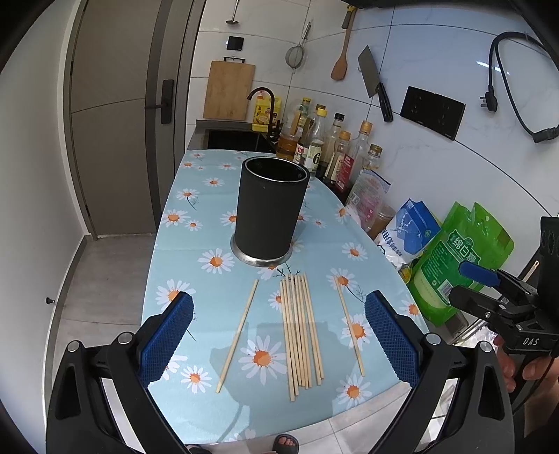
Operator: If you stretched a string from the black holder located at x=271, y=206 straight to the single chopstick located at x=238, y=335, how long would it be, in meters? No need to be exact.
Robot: 0.19 meters
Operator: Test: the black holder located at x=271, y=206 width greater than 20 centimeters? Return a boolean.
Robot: false
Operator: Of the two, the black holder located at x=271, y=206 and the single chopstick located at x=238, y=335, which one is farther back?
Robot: the black holder
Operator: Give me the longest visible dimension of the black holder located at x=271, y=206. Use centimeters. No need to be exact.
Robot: 19 centimeters
